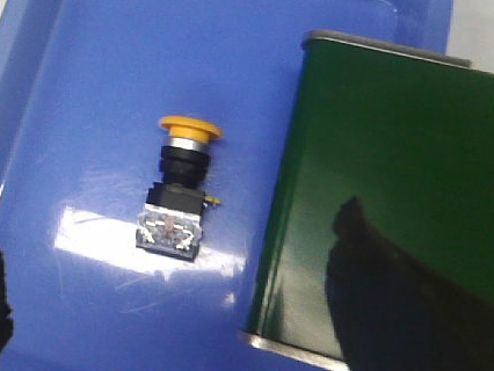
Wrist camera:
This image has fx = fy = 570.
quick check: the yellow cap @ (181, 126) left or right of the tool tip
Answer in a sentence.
Measured against the claw, the yellow cap @ (181, 126) lies right.

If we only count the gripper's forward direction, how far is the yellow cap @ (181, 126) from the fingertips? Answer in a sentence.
Only counting the approach direction, the yellow cap @ (181, 126) is forward of the fingertip plane by 20.5 centimeters.

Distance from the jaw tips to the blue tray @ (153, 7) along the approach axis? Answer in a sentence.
The along-axis distance from the fingertips to the blue tray @ (153, 7) works out to 28.5 centimeters.

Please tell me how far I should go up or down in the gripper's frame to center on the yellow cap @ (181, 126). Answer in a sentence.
The up/down move of the end effector in its own frame that lines it up with the yellow cap @ (181, 126) is 3.3 centimeters down.

